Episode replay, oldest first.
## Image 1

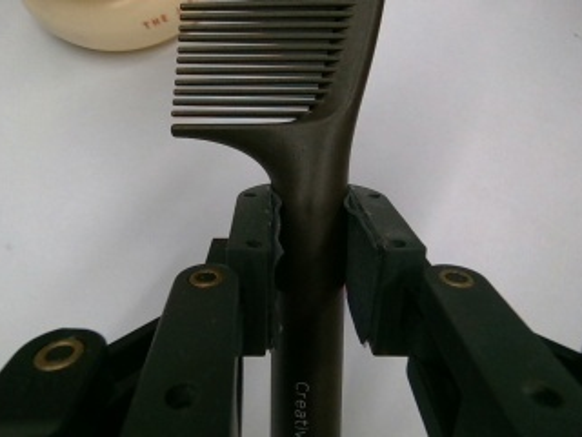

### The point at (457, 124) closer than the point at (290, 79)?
no

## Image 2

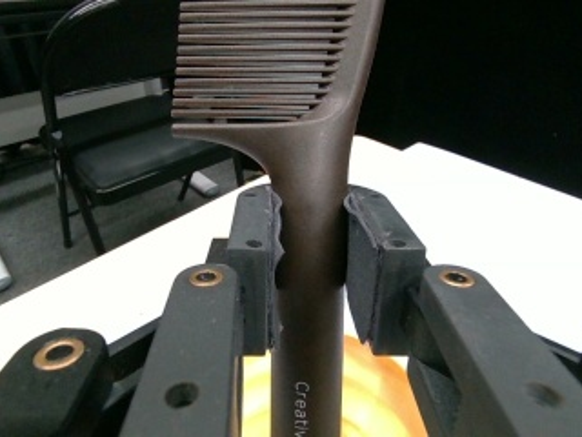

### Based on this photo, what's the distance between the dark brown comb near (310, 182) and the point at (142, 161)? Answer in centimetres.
roughly 89.2 cm

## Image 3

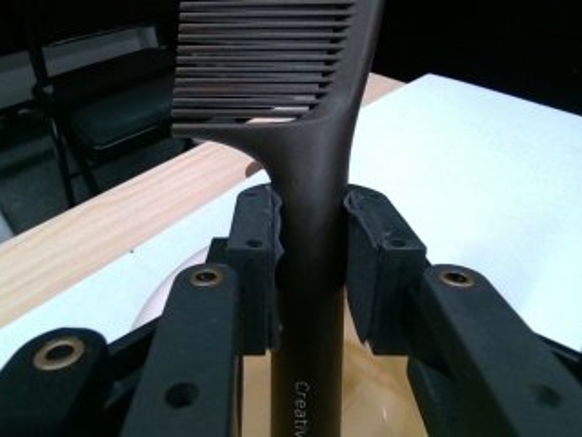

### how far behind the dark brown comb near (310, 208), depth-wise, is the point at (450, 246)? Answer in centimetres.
roughly 16.0 cm

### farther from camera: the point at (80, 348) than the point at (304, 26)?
no

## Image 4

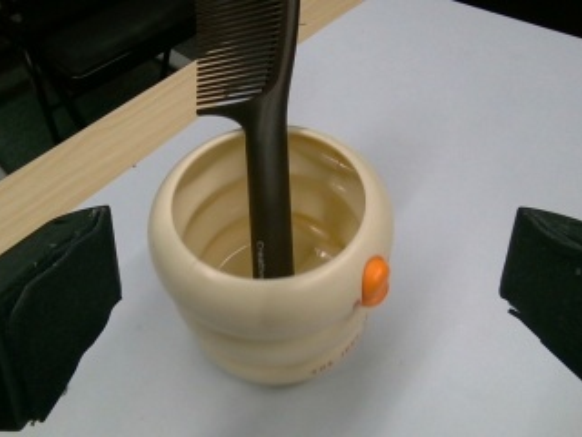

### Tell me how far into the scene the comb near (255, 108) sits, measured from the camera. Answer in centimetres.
roughly 15.9 cm

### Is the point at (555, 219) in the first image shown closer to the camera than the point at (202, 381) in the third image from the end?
no

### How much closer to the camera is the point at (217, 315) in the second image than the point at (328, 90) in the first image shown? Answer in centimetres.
3.0 cm

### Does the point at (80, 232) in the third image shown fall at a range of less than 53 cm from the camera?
yes

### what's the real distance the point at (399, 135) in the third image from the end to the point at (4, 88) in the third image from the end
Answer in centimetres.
roughly 147.0 cm

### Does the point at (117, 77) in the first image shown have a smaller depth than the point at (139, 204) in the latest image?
yes

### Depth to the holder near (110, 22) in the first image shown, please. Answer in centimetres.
roughly 18.1 cm

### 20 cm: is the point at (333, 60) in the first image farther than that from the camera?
no

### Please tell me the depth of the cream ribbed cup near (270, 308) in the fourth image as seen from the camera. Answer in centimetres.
roughly 13.8 cm

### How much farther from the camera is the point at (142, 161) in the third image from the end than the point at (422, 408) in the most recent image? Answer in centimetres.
70.8 cm

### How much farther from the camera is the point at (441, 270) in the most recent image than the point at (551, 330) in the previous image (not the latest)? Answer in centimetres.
3.5 cm

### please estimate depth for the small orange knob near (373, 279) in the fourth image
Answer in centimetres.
roughly 14.4 cm

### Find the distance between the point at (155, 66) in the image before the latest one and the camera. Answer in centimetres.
roughly 103.9 cm

